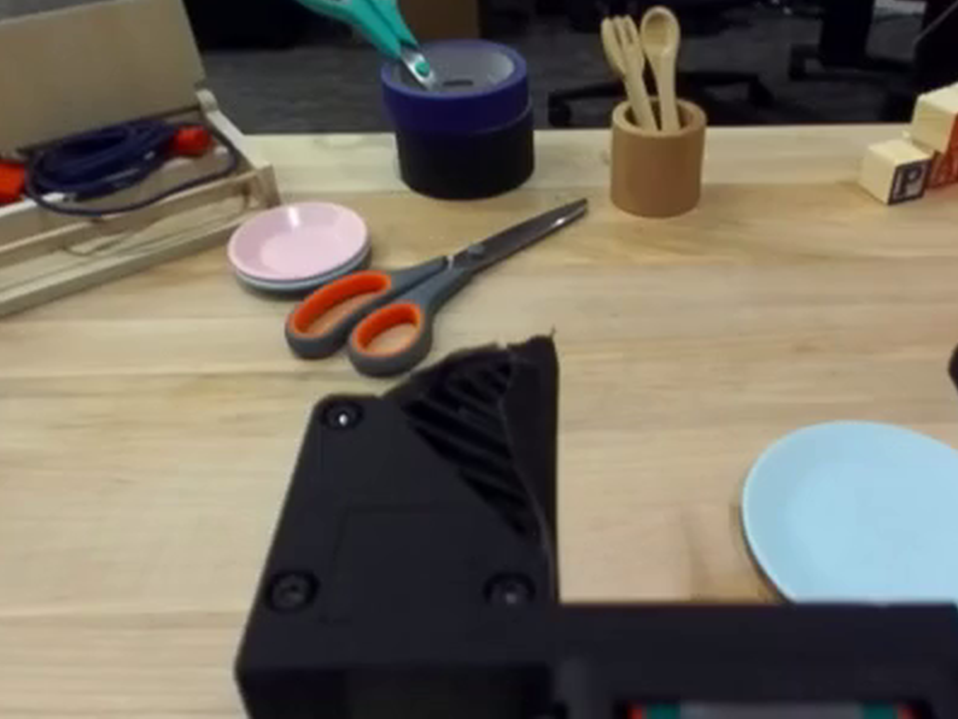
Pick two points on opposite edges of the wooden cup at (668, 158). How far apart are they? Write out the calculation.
Real size ≈ 5.5 cm
Edge pixels: (611, 158), (701, 158)
Size in the image = 701 − 611 = 90 px
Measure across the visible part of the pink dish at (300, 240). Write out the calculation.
Real size ≈ 7.8 cm
Edge pixels: (230, 241), (365, 241)
Size in the image = 365 − 230 = 135 px
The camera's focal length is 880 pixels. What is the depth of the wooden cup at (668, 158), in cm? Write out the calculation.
Depth = focal length × real size ÷ size in the image = 880 × 5.5 ÷ 90 = 53.8 cm
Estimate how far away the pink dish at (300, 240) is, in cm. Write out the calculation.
Depth = focal length × real size ÷ size in the image = 880 × 7.8 ÷ 135 = 50.8 cm
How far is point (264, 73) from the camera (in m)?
2.968
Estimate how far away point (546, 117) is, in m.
2.642
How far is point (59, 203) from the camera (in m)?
0.502
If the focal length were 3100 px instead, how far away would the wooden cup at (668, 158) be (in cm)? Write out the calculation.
Depth = focal length × real size ÷ size in the image = 3100 × 5.5 ÷ 90 = 189.4 cm
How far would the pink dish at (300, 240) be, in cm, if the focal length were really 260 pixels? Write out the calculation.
Depth = focal length × real size ÷ size in the image = 260 × 7.8 ÷ 135 = 15.0 cm
